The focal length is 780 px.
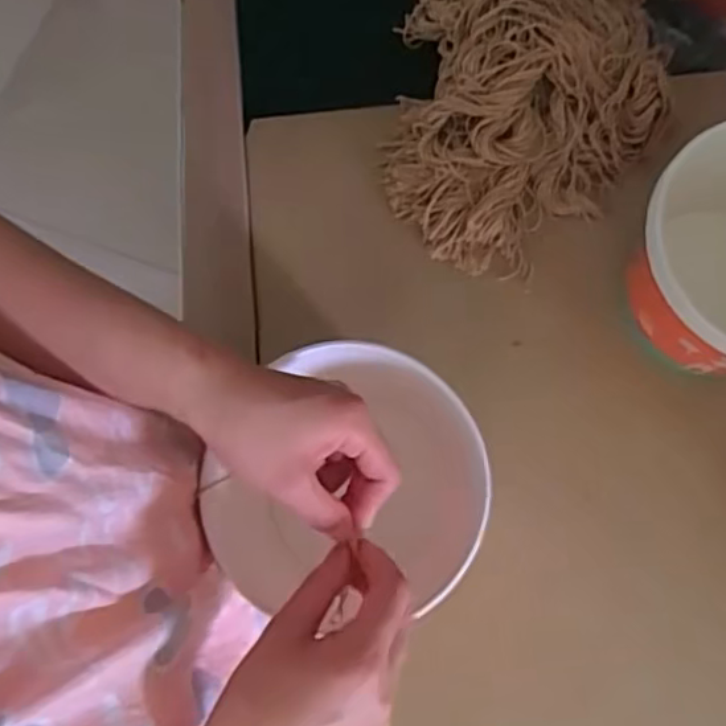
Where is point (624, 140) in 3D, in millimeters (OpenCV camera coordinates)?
(207, -176, 579)

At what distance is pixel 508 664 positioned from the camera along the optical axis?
1.915 feet

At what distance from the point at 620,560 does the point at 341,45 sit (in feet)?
1.60

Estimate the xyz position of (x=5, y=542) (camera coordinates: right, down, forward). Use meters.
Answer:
(-0.124, 0.061, 0.294)

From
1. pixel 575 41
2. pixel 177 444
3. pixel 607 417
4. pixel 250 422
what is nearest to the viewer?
pixel 250 422

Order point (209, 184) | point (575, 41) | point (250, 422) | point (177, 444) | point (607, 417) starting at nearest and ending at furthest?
point (250, 422)
point (177, 444)
point (575, 41)
point (607, 417)
point (209, 184)

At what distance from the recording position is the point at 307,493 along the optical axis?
0.39 m

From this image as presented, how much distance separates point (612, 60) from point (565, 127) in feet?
0.20

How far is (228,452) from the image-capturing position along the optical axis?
0.38 meters

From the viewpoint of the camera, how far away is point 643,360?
59.1 cm

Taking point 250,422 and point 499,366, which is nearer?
point 250,422

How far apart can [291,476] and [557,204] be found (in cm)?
34.4

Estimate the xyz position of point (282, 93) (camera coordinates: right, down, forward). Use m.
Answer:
(-0.070, -0.245, 0.685)

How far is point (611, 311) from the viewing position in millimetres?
586

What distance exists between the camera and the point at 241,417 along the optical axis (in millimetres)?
374

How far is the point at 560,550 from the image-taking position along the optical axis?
604 mm

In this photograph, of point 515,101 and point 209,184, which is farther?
point 209,184

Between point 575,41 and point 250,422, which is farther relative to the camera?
point 575,41

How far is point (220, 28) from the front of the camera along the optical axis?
680 millimetres

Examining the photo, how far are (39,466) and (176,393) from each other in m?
0.07

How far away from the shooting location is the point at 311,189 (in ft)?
2.10

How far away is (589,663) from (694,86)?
1.510 feet

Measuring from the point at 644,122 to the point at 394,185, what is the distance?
0.659 feet
